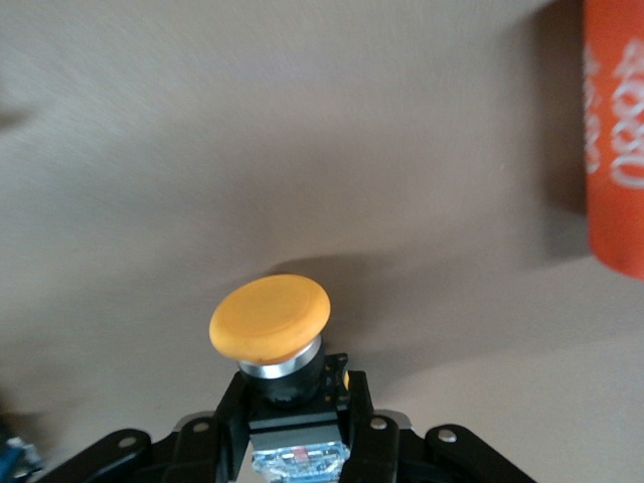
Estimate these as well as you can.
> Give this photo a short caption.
Yellow round-topped piece at a black gripper
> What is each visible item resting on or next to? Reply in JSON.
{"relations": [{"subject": "orange cylinder with white markings", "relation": "on", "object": "plain greyish surface"}, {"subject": "yellow round-topped piece", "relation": "next to", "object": "black gripper"}]}
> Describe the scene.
A black gripper reaches in from the bottom of the view, with a yellow round-topped piece with a silvery ring at its middle. An orange cylinder with white markings is partly visible at the upper right. The background is a plain greyish surface with soft shadows.
> Guess how far the point at x=302, y=130 is from the lens. No need to be exact. Answer in a sentence.
Relative to the camera, the point at x=302, y=130 sits at a depth of 5 inches.
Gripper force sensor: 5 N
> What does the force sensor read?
The gripper force sensor reads 5 N.
